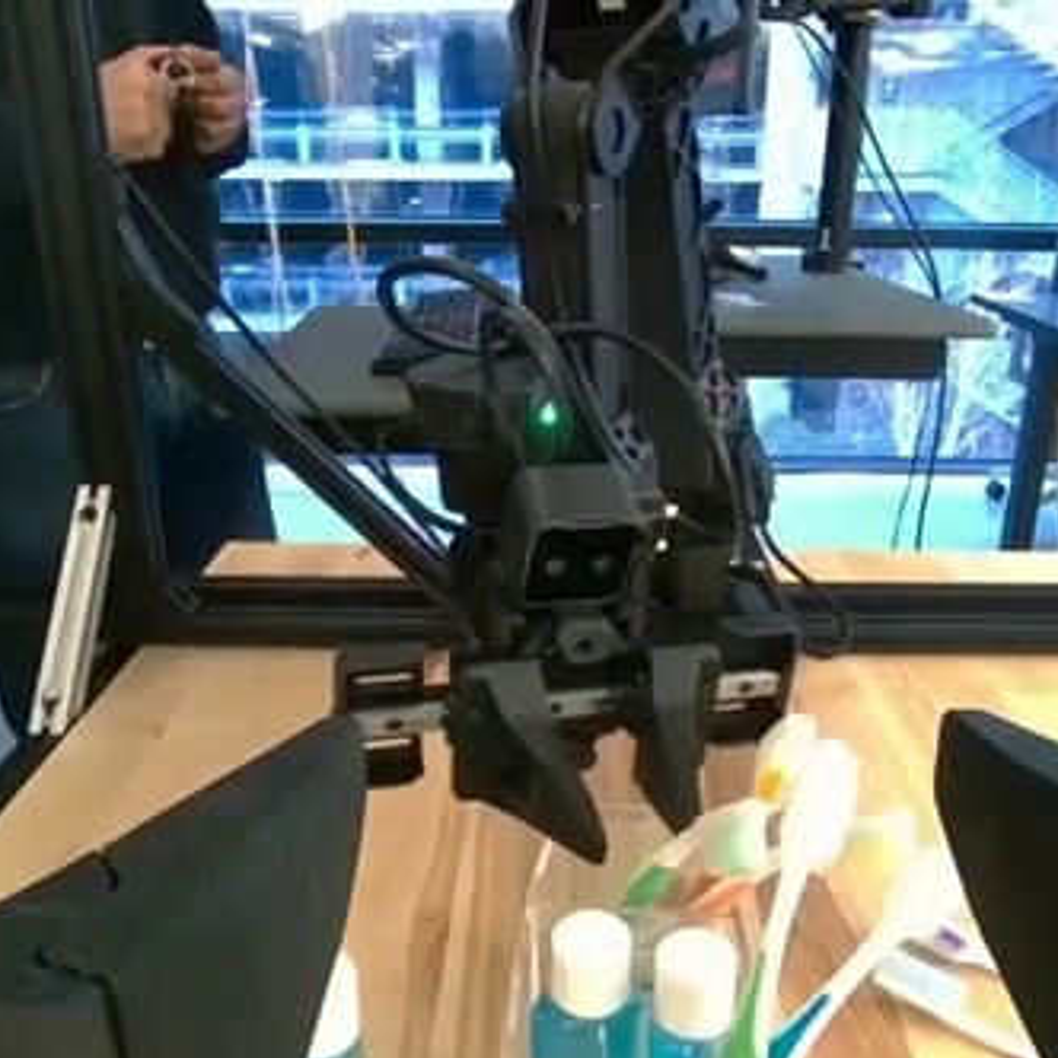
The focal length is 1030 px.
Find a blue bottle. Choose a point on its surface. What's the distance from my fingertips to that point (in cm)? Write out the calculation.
Where the fingertips would meet: at (671, 749), depth ~ 10.9 cm
Blue bottle: at (591, 1008), depth ~ 28.3 cm
Ahead = object depth - fingertip depth = 28.3 - 10.9 = 17.4 cm
Right of the fingertips ~ -0.5 cm
Down from the fingertips ~ 10.1 cm
Total distance = sqrt(ahead**2 + right**2 + down**2) = sqrt(17.4**2 + (-0.5)**2 + 10.1**2) = 20.1 cm
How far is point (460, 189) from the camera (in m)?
3.415
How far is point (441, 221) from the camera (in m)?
3.428
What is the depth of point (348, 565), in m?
0.766
